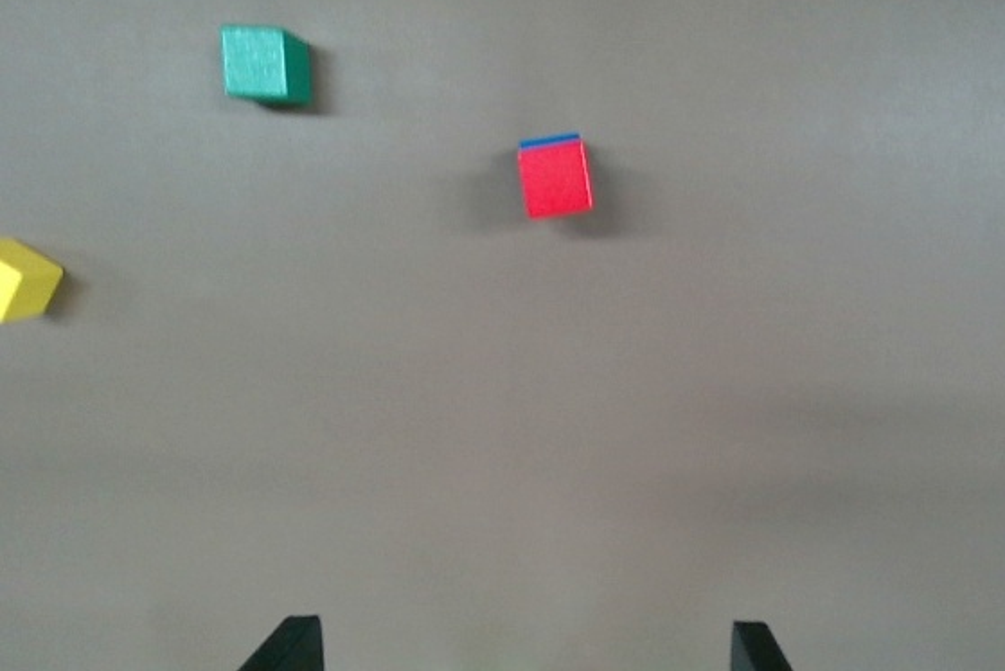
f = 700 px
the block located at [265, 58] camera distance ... 0.52 metres
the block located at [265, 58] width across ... 0.06 metres
